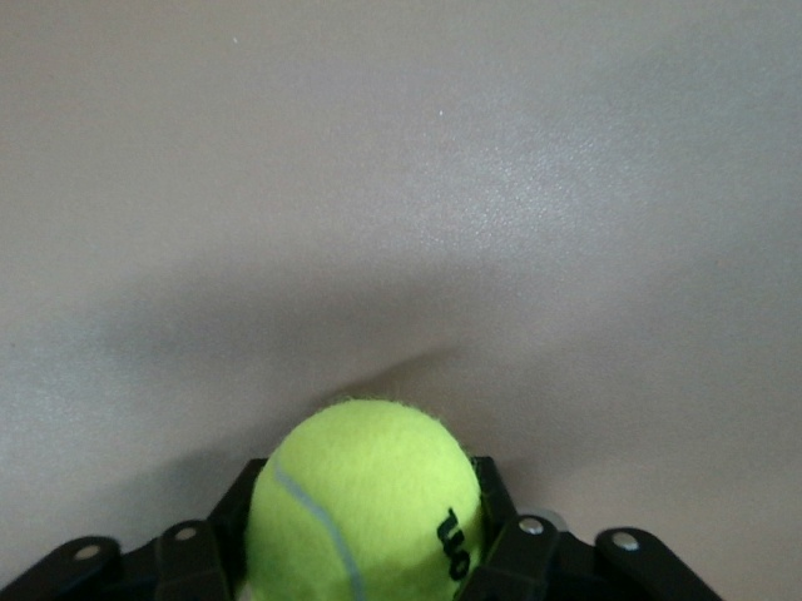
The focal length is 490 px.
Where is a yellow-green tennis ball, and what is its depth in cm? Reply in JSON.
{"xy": [366, 506], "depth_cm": 11.2}
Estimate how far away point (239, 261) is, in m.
0.16
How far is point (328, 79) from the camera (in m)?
0.16
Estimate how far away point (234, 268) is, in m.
0.16
